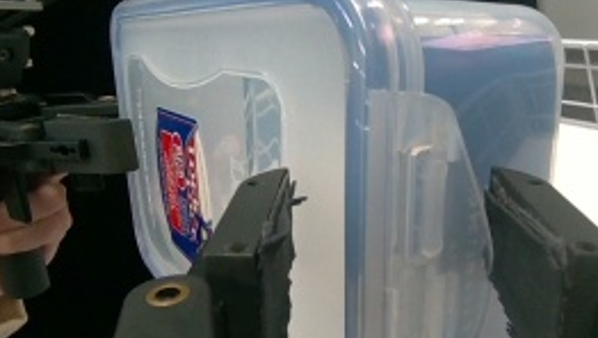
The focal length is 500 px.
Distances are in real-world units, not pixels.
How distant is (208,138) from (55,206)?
0.478ft

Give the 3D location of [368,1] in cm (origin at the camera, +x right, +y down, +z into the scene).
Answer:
(1.2, -2.9, 8.6)

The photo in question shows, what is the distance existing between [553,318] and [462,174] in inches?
1.28

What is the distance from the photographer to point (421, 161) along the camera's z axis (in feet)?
0.292

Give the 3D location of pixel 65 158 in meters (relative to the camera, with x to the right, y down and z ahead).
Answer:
(-0.099, -0.004, 0.221)

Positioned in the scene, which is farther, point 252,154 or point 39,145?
point 39,145

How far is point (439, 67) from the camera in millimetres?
94

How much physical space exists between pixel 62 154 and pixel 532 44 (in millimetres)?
191

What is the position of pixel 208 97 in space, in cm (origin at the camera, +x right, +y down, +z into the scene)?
(-3.3, -2.6, 18.8)

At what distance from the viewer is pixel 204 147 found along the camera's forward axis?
0.197 m

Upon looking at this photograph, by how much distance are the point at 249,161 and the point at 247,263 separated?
0.097m

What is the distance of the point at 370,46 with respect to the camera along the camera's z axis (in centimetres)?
8.4

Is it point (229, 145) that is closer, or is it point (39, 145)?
point (229, 145)

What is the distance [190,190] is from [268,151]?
7.9 cm

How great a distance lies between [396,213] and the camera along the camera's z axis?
0.090m

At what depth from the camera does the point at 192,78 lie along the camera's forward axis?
0.198 metres

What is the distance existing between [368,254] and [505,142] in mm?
46

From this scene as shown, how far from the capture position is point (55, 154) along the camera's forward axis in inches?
8.70

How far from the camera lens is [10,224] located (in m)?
0.276

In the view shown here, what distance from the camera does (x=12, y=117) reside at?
0.277 meters
